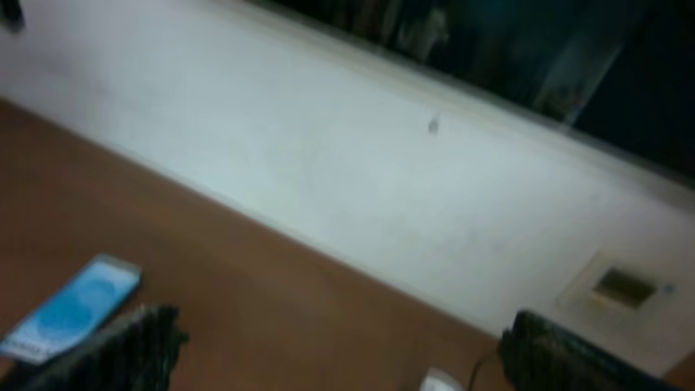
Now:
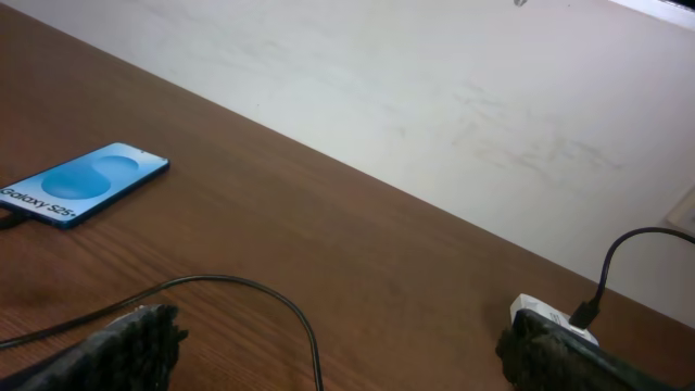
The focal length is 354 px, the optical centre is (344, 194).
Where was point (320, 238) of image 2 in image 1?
[268, 337]
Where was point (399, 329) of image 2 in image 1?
out of view
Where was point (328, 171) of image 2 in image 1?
[283, 252]
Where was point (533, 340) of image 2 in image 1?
on the gripper
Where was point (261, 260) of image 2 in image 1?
[216, 371]
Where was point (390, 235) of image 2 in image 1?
[330, 321]
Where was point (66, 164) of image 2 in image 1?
[55, 299]
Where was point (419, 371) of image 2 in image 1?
out of view
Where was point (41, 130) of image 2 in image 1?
[32, 258]
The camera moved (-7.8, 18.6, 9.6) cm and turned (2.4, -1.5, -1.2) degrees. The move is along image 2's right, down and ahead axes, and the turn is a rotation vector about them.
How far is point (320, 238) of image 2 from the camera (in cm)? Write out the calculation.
In image 1: (268, 337)
Lens distortion: small
With the camera's turn undone = (268, 337) rotated by (-2.4, 1.5, 1.2) degrees = (273, 352)
Shift in y = 352 − 238 = 114 px
Pixels from centre = 352 − 194 = 158 px
Depth = (focal length × move down − pixels from centre × move ahead) ÷ shift = (354 × 18.6 − 158 × 9.6) ÷ 114 = (6584.4 − 1516.8) ÷ 114 = 5067.6 ÷ 114 = 44.5 cm
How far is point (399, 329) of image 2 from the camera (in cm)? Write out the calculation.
In image 1: out of view, so can't triangulate
Depth by eye ≈ 35.2 cm
